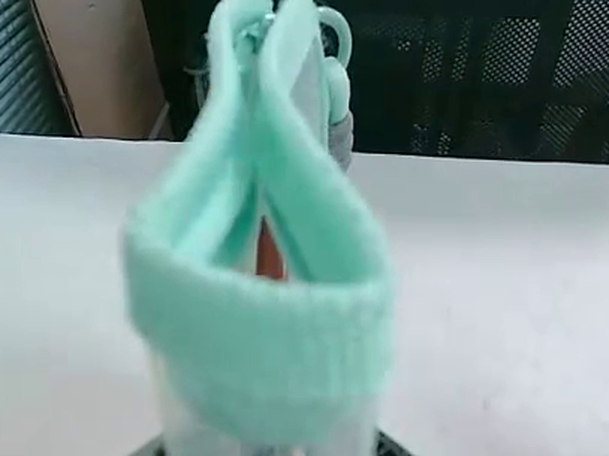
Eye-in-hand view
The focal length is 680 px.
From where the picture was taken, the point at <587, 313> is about 33.2 cm away.
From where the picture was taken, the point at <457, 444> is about 27.5 cm away.
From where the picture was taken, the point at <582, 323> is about 32.7 cm away.
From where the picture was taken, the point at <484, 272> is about 34.7 cm away.
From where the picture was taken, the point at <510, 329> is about 32.1 cm away.
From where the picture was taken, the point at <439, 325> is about 31.9 cm away.
